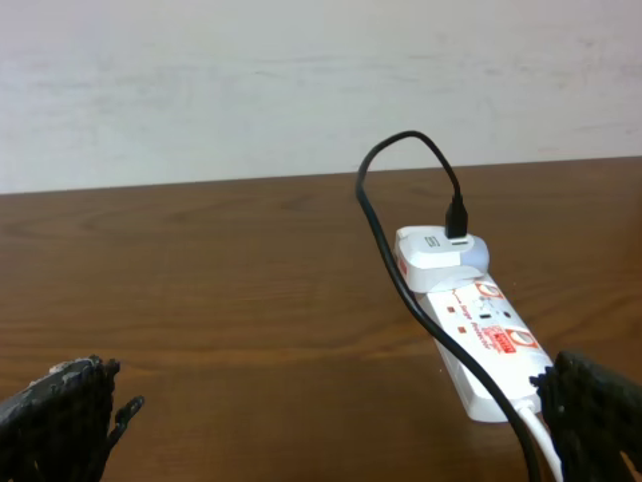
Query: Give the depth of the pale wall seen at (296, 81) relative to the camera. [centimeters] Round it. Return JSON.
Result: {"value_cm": 55}
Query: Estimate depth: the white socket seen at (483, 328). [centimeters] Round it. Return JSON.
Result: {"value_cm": 31}
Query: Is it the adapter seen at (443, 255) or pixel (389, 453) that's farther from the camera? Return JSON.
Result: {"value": "adapter seen at (443, 255)"}
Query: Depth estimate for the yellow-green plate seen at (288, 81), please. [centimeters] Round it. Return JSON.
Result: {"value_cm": null}
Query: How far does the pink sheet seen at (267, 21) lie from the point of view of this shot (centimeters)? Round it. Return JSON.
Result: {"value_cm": null}
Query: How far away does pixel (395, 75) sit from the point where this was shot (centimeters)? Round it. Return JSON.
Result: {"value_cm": 56}
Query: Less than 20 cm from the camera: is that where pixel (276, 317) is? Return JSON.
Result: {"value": false}
